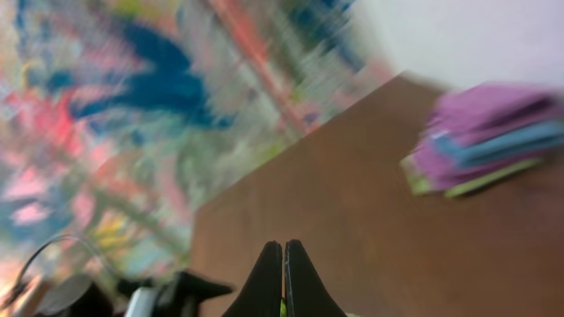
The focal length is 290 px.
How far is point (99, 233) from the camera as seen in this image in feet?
4.56

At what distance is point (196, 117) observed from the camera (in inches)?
45.18

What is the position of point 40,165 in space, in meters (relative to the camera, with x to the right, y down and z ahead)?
(-1.004, 0.037, 1.187)

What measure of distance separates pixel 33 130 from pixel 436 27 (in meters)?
1.41

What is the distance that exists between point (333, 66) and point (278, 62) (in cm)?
20.7

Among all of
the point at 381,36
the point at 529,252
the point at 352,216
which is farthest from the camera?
the point at 381,36

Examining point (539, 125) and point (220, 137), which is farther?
point (220, 137)

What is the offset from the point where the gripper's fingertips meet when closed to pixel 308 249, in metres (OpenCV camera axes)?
(0.060, 0.153, 0.484)

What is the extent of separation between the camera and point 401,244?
47.3 centimetres

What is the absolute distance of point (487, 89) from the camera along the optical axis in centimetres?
45.8

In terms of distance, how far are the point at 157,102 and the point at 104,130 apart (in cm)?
25.5

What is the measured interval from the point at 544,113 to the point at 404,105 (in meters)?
0.36

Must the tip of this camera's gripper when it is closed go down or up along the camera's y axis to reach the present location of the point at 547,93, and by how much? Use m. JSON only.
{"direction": "up", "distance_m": 0.122}

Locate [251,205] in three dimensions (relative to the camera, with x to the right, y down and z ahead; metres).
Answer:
(-0.080, 0.139, 0.823)

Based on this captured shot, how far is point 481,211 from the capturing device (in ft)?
1.43

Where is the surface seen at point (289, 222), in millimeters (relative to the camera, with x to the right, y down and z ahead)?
(24, 153, 674)

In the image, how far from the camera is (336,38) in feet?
3.40

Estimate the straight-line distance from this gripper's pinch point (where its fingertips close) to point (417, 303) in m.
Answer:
0.40

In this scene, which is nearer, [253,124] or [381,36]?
[381,36]

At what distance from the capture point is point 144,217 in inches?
53.53

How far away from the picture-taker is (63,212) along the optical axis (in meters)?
1.31

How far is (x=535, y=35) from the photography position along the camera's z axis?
42.1cm

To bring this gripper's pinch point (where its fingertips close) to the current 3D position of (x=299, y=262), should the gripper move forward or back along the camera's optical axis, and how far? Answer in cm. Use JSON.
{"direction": "back", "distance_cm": 1.9}

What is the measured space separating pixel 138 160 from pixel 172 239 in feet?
1.49

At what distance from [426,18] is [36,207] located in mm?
1665

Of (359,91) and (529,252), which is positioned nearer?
(529,252)

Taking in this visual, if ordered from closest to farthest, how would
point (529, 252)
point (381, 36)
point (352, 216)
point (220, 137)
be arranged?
1. point (529, 252)
2. point (352, 216)
3. point (381, 36)
4. point (220, 137)
